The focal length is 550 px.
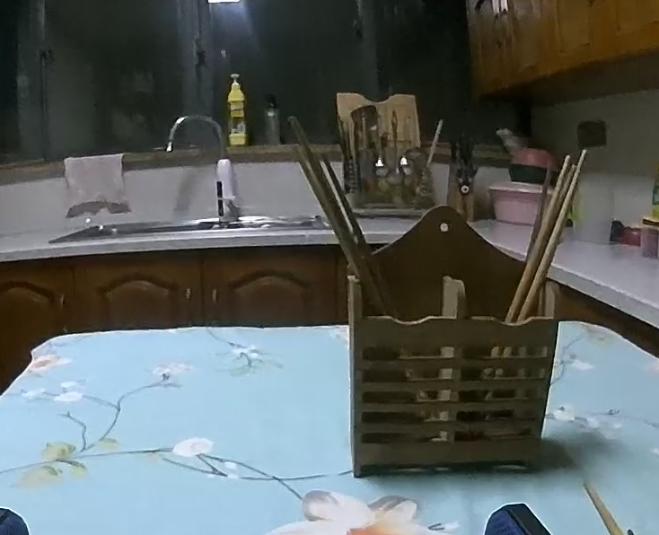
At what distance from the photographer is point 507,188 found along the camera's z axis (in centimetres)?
178.9

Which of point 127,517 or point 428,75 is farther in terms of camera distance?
point 428,75

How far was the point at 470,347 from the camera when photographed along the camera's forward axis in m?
0.361

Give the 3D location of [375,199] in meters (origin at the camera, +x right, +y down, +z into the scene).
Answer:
(0.153, -0.223, 1.810)

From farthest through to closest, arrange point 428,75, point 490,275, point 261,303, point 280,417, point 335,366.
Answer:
point 428,75
point 261,303
point 335,366
point 280,417
point 490,275

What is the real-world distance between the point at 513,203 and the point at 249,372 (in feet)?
4.725

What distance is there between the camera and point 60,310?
137.6cm

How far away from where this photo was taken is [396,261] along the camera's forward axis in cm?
41.4

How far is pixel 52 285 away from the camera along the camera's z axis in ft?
4.476

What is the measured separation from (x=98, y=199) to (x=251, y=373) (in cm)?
152.8

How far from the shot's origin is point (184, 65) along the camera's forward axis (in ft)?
6.527

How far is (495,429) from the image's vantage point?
0.373m

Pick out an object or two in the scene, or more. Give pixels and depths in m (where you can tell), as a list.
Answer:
- slatted wooden utensil holder [454, 383]: 0.365 m
- table [133, 482]: 0.349 m
- sink [189, 224]

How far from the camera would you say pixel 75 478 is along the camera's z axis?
34.8 cm

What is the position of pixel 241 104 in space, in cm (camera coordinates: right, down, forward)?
(-29.3, -57.6, 187.0)

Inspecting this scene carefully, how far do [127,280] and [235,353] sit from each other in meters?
0.866

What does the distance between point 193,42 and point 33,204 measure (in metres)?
0.865

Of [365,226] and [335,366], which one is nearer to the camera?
[335,366]
